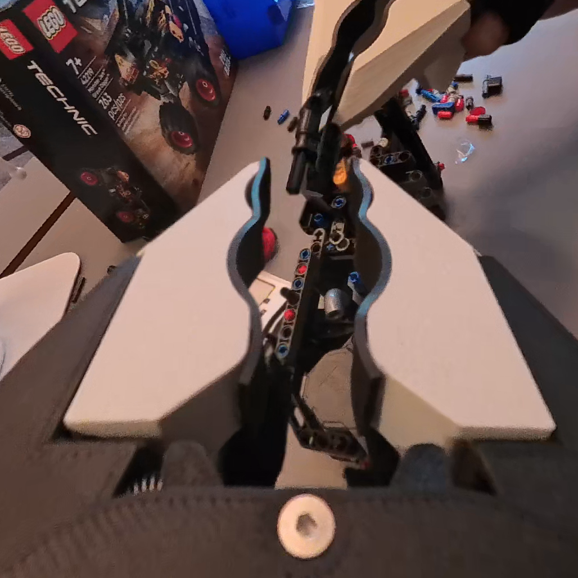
Of the two, the spot at [170, 374] and the spot at [375, 267], the one nearest the camera is the spot at [170, 374].
From the camera, the spot at [400, 258] is more distant than the spot at [302, 536] by 3.4 centimeters.
The spot at [207, 365] lies at roughly 7.5 centimeters from the camera.
The distance separating the spot at [302, 536] and the spot at [230, 229] is roughly 6.2 centimeters.
The spot at [230, 229] lies at roughly 10.1 centimeters from the camera.
